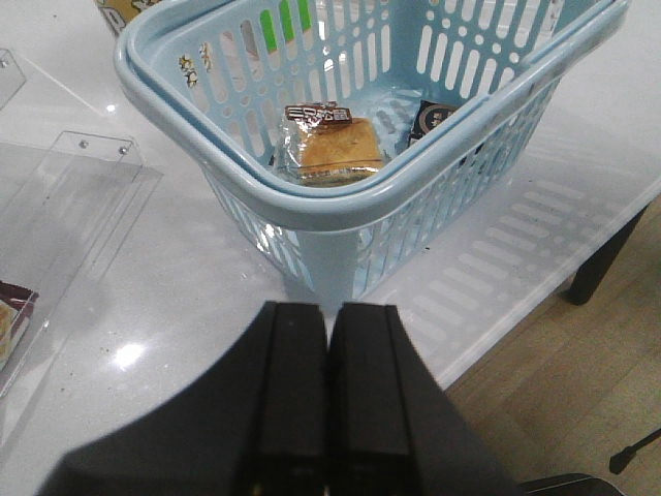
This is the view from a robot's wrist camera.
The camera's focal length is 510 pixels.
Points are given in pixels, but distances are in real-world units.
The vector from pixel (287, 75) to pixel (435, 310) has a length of 23.9 centimeters.
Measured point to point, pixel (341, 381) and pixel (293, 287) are 34.5 centimeters apart.
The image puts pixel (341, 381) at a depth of 8.6 centimeters.
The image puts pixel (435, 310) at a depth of 41.1 centimeters.
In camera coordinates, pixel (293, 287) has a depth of 42.9 centimeters.
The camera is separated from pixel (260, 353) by 9.3 centimeters.
